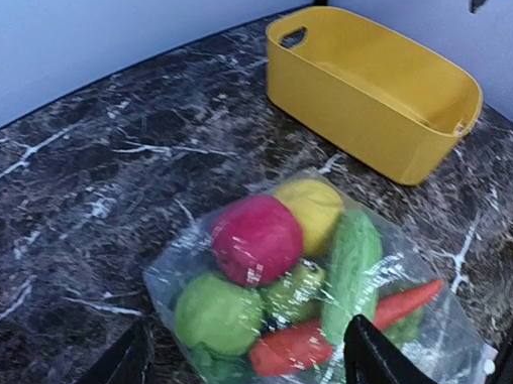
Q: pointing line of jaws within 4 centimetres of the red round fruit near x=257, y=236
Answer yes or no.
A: No
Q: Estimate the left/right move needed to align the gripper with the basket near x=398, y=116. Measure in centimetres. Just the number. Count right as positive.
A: 17.3
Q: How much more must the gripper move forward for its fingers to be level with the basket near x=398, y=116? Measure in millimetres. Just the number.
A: 291
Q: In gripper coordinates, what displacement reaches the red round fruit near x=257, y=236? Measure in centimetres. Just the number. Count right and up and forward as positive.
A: [0.7, -7.7, 15.0]
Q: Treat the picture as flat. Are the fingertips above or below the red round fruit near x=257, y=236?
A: Below
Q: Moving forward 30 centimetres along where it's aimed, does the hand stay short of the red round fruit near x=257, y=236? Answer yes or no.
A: No
